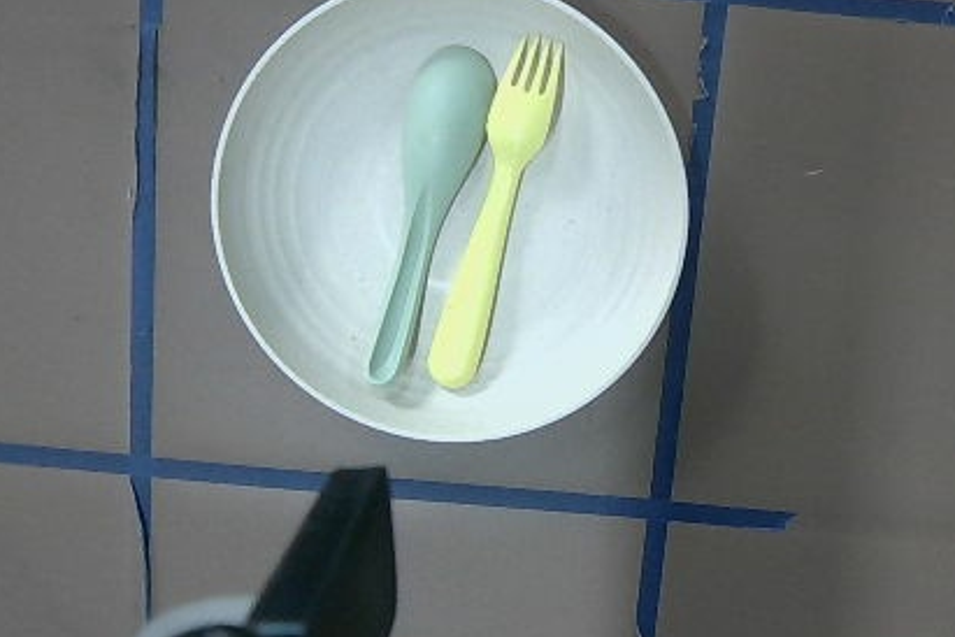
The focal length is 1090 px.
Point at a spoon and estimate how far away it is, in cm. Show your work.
Position in the image: (449, 96)
Opposite edges: (394, 377), (460, 46)
Span in the image = √((460 - 394)² + (377 - 46)²) = 338 px
True span ≈ 14.3 cm
Depth = focal length × true span / span in the image = 1090 × 14.3 / 338 = 46.1 cm
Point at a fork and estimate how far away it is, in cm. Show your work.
Position in the image: (521, 108)
Opposite edges: (453, 386), (540, 38)
Span in the image = √((540 - 453)² + (386 - 38)²) = 359 px
True span ≈ 15.3 cm
Depth = focal length × true span / span in the image = 1090 × 15.3 / 359 = 46.5 cm
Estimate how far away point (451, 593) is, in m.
0.506
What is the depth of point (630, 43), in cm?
46.2
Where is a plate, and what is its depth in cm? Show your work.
Position in the image: (305, 187)
Opposite edges: (212, 206), (686, 206)
Span in the image = 686 - 212 = 474 px
True span ≈ 19.4 cm
Depth = focal length × true span / span in the image = 1090 × 19.4 / 474 = 44.6 cm
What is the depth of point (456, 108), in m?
0.450
